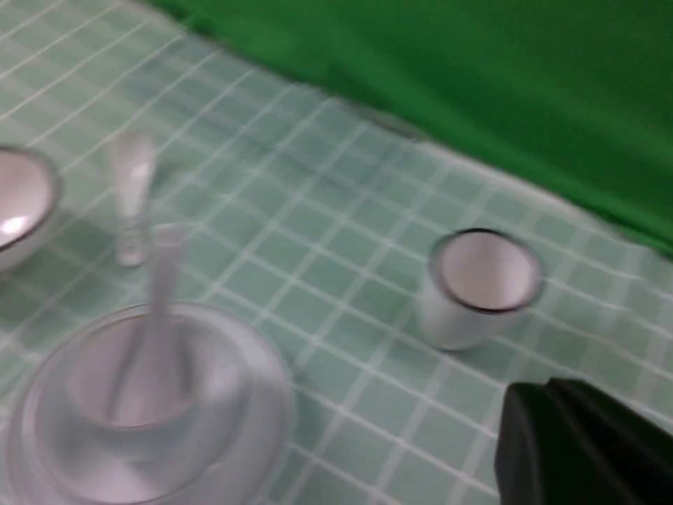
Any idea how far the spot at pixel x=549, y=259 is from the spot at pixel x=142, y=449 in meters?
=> 0.377 metres.
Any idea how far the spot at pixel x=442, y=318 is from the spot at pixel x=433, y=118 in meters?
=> 0.245 metres.
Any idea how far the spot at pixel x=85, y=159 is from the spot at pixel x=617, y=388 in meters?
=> 0.486 metres.
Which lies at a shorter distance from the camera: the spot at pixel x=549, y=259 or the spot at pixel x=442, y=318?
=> The spot at pixel x=442, y=318.
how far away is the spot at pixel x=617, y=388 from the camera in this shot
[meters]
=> 0.497 metres.
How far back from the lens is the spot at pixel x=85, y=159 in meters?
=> 0.571 metres.
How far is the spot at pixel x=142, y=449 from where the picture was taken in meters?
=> 0.365 metres.
